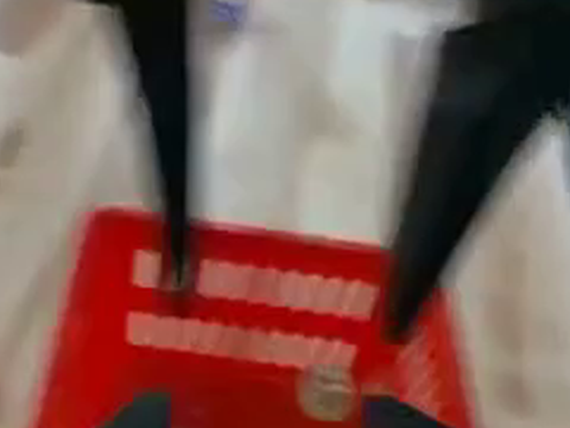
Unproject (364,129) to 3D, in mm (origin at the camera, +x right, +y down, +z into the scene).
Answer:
(39, -42, 409)

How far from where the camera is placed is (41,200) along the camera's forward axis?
318 millimetres

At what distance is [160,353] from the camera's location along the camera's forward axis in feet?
0.859

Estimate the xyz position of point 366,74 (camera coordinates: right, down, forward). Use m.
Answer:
(0.044, -0.077, 0.452)

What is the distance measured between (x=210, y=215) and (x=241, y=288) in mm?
87

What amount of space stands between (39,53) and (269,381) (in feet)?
0.757

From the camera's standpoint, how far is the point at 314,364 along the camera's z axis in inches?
10.55

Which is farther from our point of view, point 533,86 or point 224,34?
point 224,34

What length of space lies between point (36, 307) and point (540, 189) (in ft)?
0.836

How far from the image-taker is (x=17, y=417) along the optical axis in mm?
238

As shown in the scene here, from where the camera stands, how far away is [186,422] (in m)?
0.248

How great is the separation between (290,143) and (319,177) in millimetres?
27

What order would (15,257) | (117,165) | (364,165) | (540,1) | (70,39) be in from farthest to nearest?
(70,39) → (364,165) → (117,165) → (15,257) → (540,1)

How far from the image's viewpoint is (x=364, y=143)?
0.399 meters

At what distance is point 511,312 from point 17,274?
0.658 ft

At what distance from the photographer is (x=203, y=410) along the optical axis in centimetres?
25.3

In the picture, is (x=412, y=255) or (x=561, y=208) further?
(x=561, y=208)

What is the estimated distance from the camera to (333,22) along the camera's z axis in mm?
491

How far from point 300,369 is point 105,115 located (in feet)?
0.563

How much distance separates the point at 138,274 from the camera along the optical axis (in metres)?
0.245

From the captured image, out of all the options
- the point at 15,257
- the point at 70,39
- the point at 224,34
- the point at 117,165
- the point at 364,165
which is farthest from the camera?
the point at 224,34

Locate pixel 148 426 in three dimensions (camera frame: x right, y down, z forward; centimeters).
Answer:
(-1.7, 2.6, 9.0)

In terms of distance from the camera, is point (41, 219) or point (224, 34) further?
point (224, 34)
